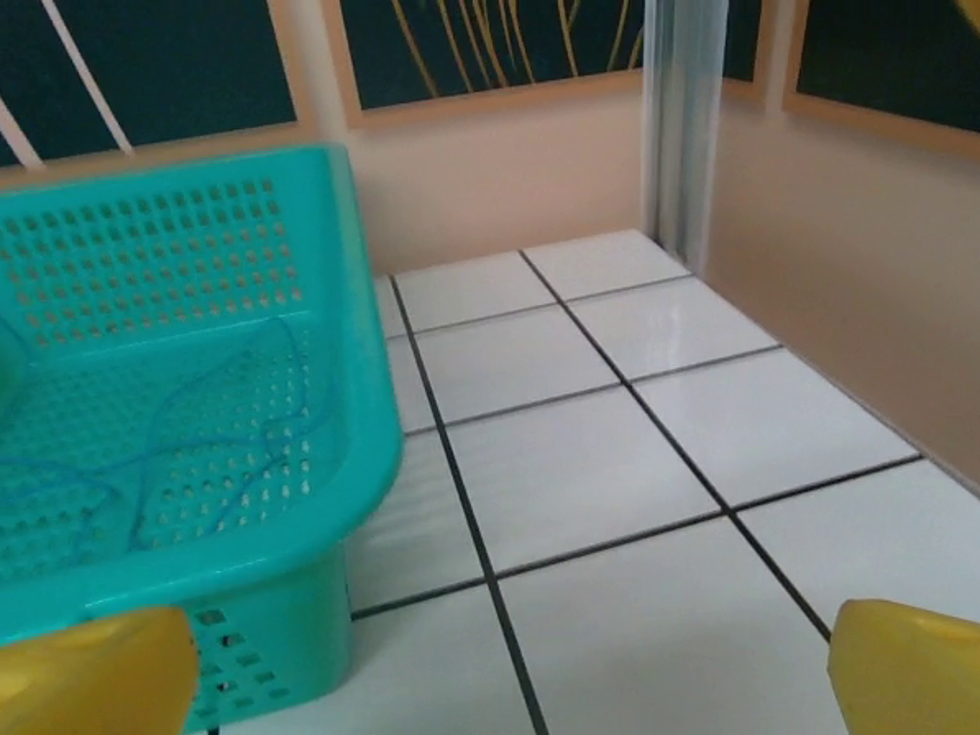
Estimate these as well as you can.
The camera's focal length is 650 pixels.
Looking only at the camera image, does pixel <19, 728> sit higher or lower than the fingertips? Lower
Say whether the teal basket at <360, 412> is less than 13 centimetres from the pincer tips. Yes
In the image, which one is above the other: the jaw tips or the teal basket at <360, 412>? The teal basket at <360, 412>
